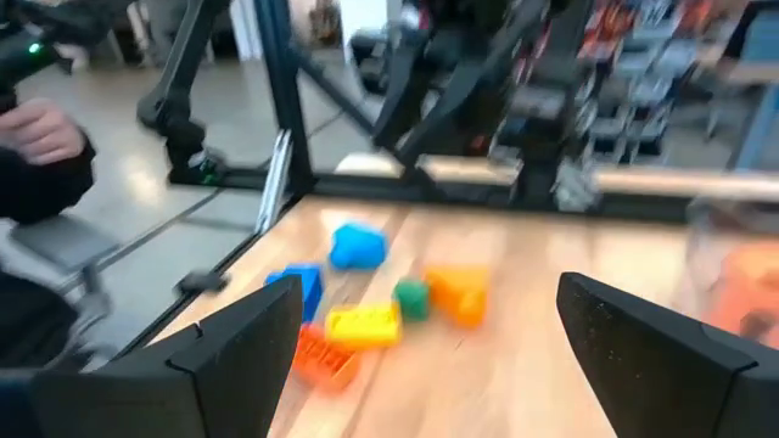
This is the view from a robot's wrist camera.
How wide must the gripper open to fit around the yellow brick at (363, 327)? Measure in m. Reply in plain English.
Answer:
The breadth of the yellow brick at (363, 327) is about 0.037 m.
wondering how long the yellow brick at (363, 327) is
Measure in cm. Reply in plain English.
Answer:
The longest measurement of the yellow brick at (363, 327) is around 6.8 cm.
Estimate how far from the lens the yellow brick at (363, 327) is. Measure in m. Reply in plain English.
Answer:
From the viewpoint of this photo, the yellow brick at (363, 327) is 0.352 m away.
